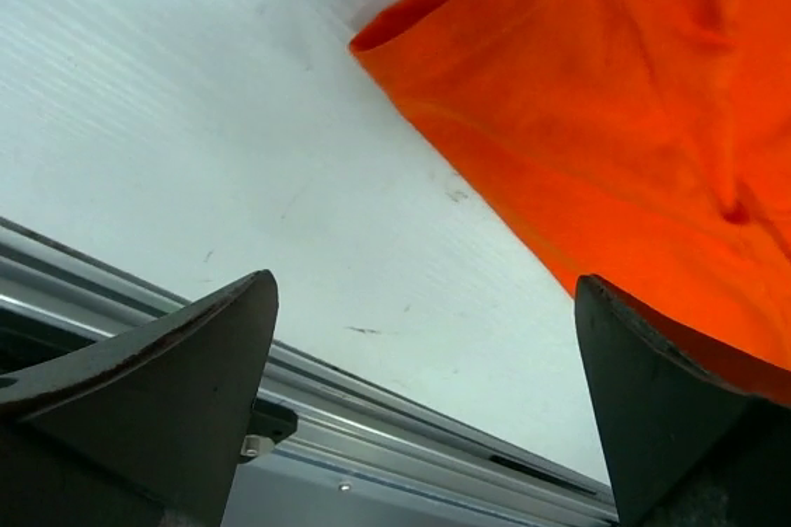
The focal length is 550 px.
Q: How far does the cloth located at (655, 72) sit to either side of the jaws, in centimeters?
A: 8.1 right
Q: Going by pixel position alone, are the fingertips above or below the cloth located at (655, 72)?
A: below
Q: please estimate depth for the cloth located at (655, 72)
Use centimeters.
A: 20.1
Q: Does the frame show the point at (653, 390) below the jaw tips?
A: yes
